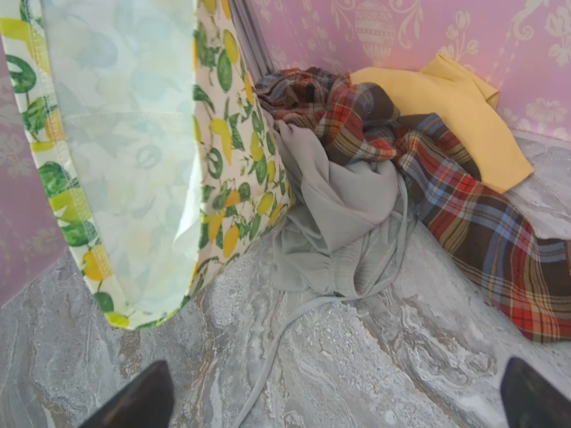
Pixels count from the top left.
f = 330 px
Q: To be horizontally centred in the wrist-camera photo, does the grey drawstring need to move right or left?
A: left
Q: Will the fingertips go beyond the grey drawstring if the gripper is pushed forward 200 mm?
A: no
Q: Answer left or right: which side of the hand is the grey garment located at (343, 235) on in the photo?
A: right
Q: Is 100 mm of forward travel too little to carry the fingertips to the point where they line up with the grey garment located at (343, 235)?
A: yes
